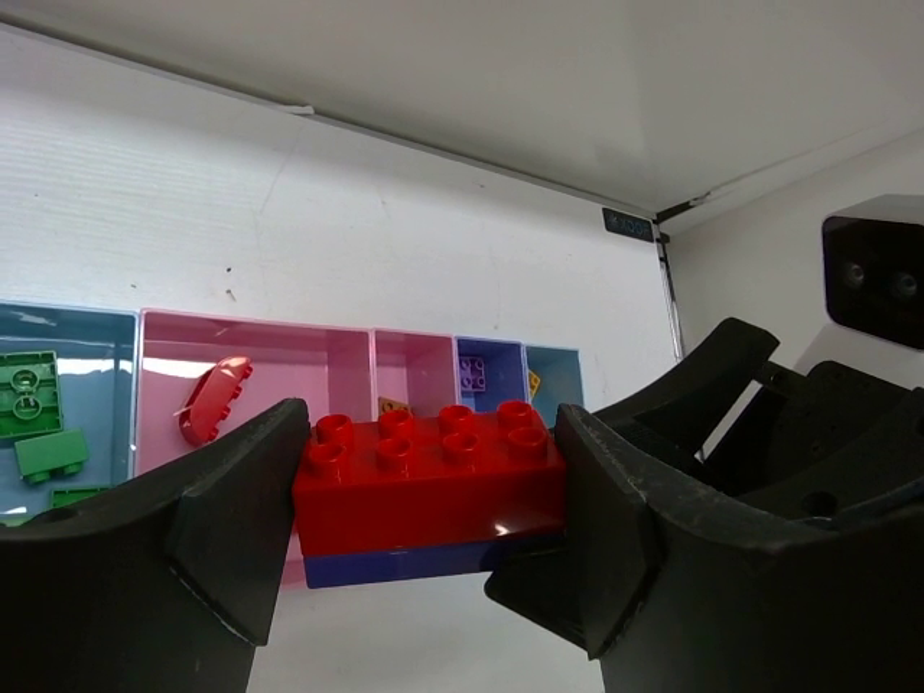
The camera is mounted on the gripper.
Prompt: Which side edge of the image does the red lego brick at <456, 477> manage to be nearer to than the green brick at <59, 454>, right or left?
(A) left (B) right
Response: (B) right

Prompt: If the green brick at <59, 454> were in the middle of the frame, which direction, right or left, would the camera turn to put the red lego brick at <456, 477> there instead?
(A) right (B) left
Response: (A) right

Prompt: Suppose scene points in front of the lens get negative z values. Which object's z is the minimum of the two, the red lego brick at <456, 477> or the green brick at <59, 454>?
(A) the red lego brick (B) the green brick
Response: (B) the green brick

Prompt: A rope from the camera is just long enough to reach the green brick at <59, 454>. Would it reach the red lego brick at <456, 477> too?
(A) no (B) yes
Response: (B) yes

